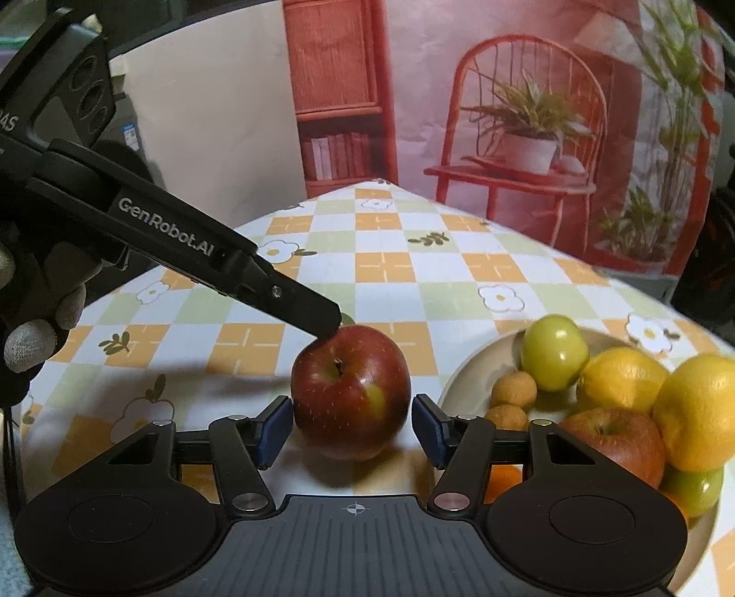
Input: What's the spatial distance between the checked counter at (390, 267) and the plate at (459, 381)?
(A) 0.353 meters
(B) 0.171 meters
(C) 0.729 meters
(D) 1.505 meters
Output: (B)
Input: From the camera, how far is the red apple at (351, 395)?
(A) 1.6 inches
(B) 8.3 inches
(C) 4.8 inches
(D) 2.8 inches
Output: (C)
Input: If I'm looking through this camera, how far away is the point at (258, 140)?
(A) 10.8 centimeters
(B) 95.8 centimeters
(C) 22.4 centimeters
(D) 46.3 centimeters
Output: (B)
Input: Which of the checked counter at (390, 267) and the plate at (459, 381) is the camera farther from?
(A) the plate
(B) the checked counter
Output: (B)
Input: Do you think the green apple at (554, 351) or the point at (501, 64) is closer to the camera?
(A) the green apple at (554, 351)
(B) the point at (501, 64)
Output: (A)
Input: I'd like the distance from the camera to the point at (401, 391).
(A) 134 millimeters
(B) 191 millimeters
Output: (A)
